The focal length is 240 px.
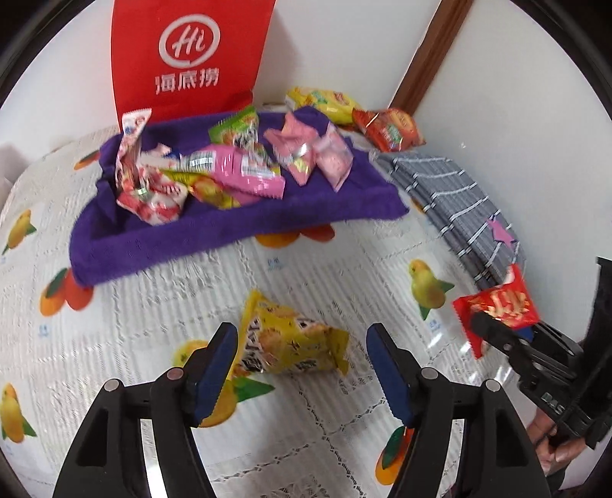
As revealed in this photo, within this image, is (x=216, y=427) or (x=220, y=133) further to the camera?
(x=220, y=133)

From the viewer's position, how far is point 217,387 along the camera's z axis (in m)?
0.077

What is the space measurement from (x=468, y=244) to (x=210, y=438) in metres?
0.370

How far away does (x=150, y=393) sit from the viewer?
0.188ft

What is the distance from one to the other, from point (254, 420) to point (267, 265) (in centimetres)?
12.8

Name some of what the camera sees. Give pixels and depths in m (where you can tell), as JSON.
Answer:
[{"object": "yellow snack packet", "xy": [293, 343]}, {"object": "red paper bag", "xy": [191, 58]}, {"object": "purple towel", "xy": [214, 234], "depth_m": 0.188}, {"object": "red snack packet", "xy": [501, 305], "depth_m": 0.133}]

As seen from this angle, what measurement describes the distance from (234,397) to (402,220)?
0.283 m

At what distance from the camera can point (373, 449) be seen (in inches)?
5.40

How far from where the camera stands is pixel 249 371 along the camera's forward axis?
0.155 meters

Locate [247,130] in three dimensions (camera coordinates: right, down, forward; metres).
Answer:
(-0.056, -0.137, 0.207)

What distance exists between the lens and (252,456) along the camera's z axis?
119mm

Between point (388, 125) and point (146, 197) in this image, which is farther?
point (388, 125)

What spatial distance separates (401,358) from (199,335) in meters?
0.140

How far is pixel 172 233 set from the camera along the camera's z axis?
0.543 feet

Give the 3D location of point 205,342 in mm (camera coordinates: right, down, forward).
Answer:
(-72, 57, 158)

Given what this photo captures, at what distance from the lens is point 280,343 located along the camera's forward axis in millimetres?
136

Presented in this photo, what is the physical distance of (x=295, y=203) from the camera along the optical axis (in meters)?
0.209

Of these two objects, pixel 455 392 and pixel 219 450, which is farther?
pixel 219 450
